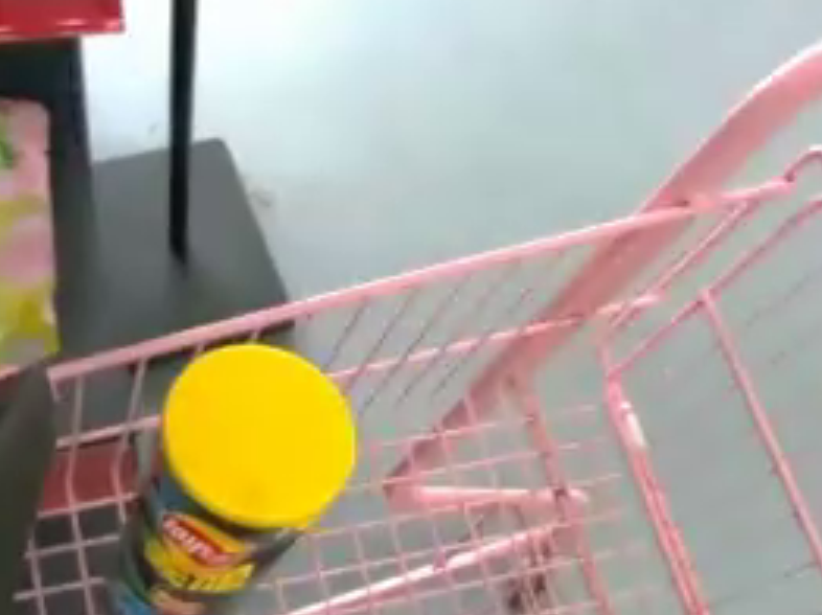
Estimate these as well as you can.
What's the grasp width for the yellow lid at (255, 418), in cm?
Around 6.5 centimetres, I'd say.
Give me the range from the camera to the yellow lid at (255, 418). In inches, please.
Roughly 13.9 inches from the viewpoint.
